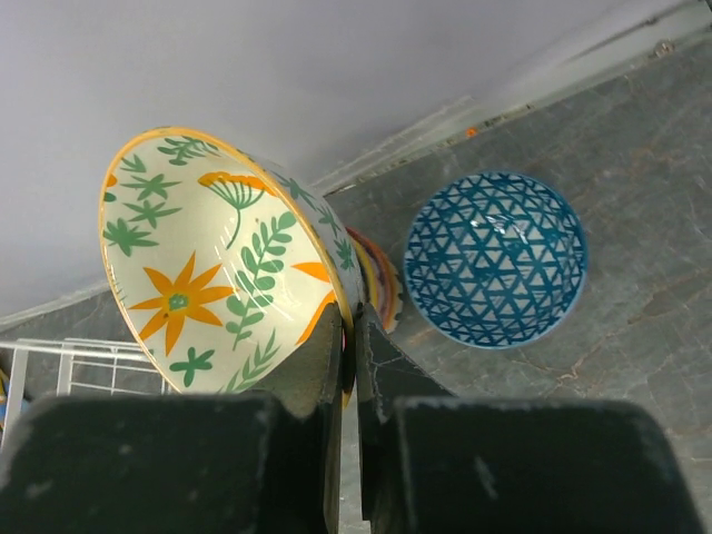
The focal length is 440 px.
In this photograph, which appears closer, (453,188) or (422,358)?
(453,188)

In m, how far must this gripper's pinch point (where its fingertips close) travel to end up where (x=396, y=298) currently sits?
0.206

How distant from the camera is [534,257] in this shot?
0.311m

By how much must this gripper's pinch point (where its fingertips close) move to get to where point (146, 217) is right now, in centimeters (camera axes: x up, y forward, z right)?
(3.8, 2.9, -8.5)

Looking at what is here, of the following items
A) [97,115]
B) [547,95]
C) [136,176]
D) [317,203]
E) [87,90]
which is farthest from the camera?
[547,95]

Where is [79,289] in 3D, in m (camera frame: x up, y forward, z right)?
(-0.030, 0.602, -0.387)

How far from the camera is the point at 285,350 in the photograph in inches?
7.78

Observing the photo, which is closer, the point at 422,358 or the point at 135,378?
the point at 422,358

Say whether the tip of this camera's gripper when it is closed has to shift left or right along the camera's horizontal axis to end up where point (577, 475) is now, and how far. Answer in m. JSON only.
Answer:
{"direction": "right", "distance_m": 0.018}

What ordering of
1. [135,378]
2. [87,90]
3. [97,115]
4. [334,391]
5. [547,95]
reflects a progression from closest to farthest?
[334,391] → [87,90] → [97,115] → [547,95] → [135,378]

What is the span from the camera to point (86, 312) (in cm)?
61.8

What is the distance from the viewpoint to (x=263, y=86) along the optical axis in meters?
0.306

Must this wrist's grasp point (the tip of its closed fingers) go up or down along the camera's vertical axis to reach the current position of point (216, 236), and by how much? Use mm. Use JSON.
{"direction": "up", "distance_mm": 31}

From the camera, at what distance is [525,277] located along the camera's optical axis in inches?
12.32

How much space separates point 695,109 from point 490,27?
6.52 inches

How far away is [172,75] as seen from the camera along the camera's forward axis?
27.6cm

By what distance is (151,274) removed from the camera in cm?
19.0

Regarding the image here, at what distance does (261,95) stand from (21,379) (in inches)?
17.46

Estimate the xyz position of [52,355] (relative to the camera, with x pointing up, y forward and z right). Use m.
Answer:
(-0.130, 0.643, -0.453)

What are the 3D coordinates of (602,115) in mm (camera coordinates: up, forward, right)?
(124, 348, 199)

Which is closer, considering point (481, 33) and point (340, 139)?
point (481, 33)

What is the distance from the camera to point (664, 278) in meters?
0.312

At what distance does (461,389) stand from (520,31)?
0.286 metres

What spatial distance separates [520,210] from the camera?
0.309m

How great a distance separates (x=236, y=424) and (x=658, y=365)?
14.13 inches

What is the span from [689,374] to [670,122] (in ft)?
0.610

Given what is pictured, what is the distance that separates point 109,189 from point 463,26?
261 millimetres
